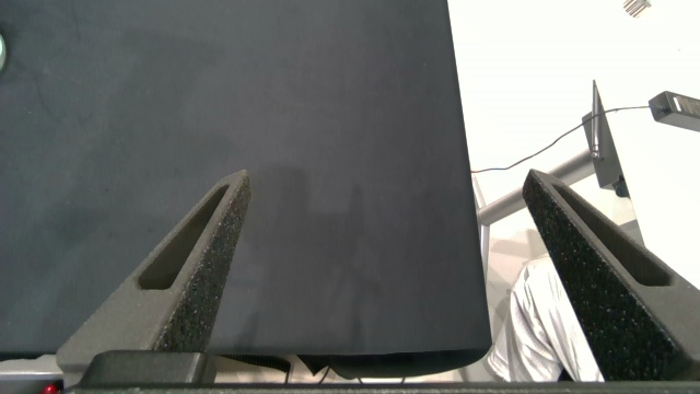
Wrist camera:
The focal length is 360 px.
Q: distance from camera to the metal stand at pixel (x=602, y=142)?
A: 65 centimeters.
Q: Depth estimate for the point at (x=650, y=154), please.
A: 61 centimeters.
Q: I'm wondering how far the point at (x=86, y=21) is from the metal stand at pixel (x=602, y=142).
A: 80 centimeters.
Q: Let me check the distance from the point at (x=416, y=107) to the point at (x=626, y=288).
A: 43 centimeters.
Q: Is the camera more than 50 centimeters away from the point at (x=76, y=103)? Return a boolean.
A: False
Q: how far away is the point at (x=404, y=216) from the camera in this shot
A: 42 centimeters.
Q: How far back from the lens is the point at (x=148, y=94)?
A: 39 centimeters.
